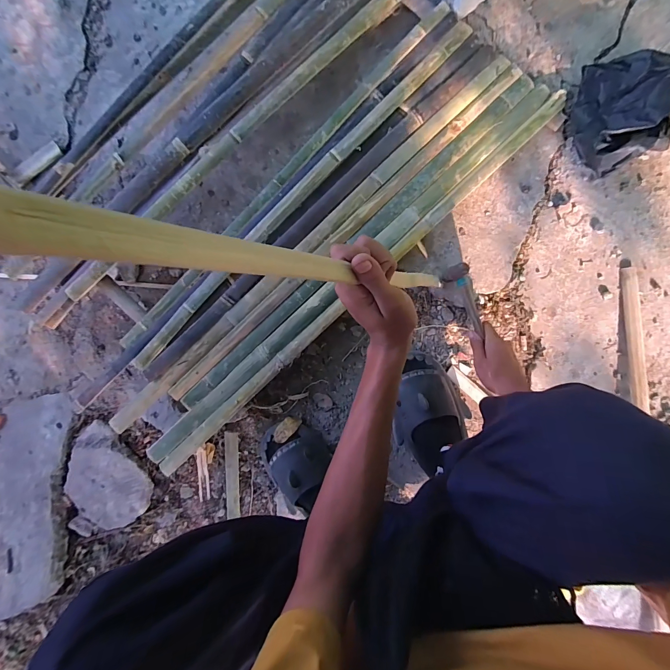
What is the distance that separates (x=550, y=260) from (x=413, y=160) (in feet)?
1.080

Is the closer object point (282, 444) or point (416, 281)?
point (416, 281)

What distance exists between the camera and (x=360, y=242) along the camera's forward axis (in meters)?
0.327

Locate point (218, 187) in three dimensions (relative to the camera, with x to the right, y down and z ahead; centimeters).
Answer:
(-24.3, -31.0, 72.1)

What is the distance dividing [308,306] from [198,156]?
0.350m

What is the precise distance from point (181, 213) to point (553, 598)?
2.785 ft

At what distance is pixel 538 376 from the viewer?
0.664 m

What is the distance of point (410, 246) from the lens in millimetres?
628

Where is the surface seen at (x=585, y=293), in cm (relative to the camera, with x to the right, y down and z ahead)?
(48.9, -8.1, 63.0)

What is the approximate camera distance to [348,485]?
37.5 centimetres

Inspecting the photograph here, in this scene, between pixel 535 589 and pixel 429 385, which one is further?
pixel 429 385

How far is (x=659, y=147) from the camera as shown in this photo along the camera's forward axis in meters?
0.559

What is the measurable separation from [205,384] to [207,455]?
201 millimetres

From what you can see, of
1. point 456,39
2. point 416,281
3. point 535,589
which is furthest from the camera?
point 456,39

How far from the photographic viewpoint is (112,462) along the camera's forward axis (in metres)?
0.782

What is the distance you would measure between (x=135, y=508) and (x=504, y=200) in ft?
3.332

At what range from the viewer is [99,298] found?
799 millimetres

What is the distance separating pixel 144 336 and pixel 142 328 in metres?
0.017

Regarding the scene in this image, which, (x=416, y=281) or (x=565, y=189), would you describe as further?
(x=565, y=189)

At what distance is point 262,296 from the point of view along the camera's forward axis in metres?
0.650

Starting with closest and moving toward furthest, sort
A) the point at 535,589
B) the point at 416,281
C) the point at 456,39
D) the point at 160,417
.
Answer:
the point at 535,589
the point at 416,281
the point at 456,39
the point at 160,417

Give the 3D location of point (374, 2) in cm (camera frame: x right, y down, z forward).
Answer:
(7.3, -60.8, 60.9)

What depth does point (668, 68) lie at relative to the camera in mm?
497
